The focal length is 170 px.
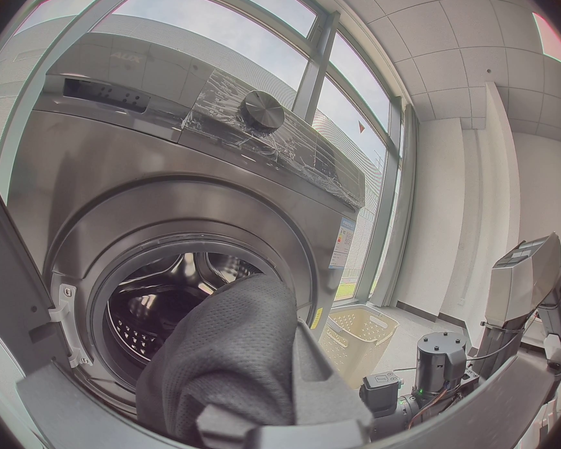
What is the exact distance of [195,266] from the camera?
455mm

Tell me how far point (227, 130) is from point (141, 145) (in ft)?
0.331

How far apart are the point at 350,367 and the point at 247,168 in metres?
0.732

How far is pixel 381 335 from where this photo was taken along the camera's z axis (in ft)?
2.304

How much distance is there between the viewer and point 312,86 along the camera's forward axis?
915 millimetres

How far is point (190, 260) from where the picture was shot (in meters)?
0.444

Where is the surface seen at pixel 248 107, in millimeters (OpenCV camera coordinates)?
(-41, -151, 190)

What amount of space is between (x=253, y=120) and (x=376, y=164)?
1.877 m

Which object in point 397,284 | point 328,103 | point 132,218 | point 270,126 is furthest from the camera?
point 397,284

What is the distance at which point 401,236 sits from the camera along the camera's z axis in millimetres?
1674

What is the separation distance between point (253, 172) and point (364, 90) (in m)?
1.936

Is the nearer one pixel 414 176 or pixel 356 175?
pixel 356 175

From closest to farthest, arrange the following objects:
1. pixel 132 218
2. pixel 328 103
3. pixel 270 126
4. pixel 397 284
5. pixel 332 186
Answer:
pixel 132 218
pixel 270 126
pixel 332 186
pixel 328 103
pixel 397 284

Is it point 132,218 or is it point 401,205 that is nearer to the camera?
point 132,218

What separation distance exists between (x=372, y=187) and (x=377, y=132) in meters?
0.609

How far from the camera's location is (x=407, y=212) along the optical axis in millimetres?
1685

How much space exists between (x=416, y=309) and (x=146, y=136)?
2.437m

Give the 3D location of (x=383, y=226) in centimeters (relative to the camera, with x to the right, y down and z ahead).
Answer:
(118.5, 1.4, 175.9)

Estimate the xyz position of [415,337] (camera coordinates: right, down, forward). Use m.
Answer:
(1.227, 1.023, 1.078)

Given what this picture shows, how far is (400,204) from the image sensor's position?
5.654 ft

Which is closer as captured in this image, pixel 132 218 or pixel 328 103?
pixel 132 218

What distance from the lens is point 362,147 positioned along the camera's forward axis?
56.06 inches

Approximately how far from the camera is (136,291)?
36.2cm
